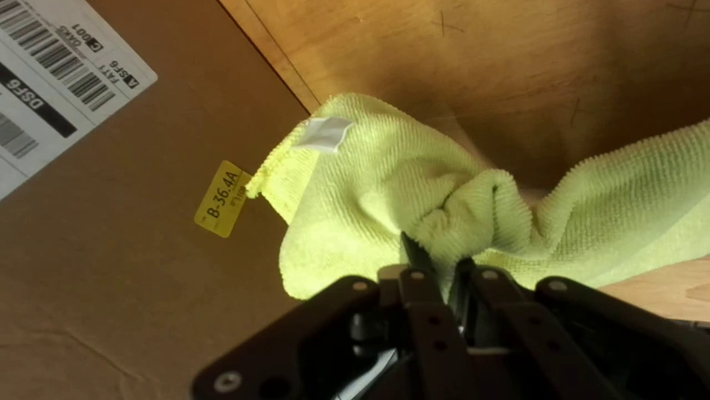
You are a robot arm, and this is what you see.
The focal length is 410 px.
**Question:** Give a pixel on the yellow sticker, and its distance along the optical axis in centimeters.
**Answer:** (222, 199), 25.5 centimetres

**Question:** At which pixel can you see a yellow-green cloth, and how far away, in centimeters?
**Answer:** (355, 183), 17.4 centimetres

**Question:** Find the white shipping label. Give the pixel, then the depth in centimeters.
**Answer:** (60, 72), 20.7 centimetres

**Question:** depth from camera for the white tag at (324, 134)
**Answer:** The white tag at (324, 134) sits about 17.8 centimetres away.

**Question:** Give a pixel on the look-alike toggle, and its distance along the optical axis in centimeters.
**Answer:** I'd need a view that shows the look-alike toggle, and this one doesn't.

